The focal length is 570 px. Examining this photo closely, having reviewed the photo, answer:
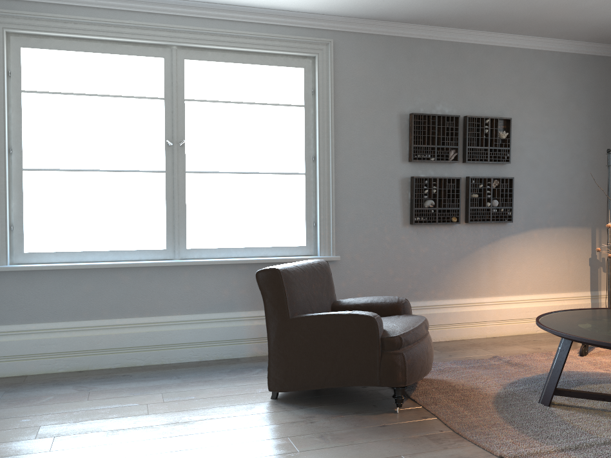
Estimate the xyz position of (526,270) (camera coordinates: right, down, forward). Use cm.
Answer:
(206, 39, 534)

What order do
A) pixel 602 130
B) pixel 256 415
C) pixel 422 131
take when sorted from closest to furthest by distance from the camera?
pixel 256 415 → pixel 422 131 → pixel 602 130

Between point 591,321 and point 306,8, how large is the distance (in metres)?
3.04

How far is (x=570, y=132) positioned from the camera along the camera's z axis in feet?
18.0

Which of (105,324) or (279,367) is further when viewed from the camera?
(105,324)

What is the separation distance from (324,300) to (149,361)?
147 centimetres

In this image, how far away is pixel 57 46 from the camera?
4.13m

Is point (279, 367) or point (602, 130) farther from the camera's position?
point (602, 130)

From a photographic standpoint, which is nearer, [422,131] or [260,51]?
[260,51]

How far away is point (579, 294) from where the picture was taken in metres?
5.51

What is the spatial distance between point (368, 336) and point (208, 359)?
172 cm

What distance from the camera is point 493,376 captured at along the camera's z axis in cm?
377

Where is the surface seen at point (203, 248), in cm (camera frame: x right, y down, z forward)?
(-80, 16, 447)

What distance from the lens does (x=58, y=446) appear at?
8.95 ft

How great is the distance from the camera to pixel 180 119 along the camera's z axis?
4402mm

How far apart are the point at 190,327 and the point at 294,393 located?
1208 mm

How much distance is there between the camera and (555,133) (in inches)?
214

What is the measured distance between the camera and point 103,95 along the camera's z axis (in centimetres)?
423

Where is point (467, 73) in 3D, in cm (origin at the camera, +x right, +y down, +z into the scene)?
(145, -140, 513)

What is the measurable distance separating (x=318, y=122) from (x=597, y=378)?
275 cm

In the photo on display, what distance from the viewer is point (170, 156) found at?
14.4 ft

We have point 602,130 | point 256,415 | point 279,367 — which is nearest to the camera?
point 256,415

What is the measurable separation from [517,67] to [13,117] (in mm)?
4283
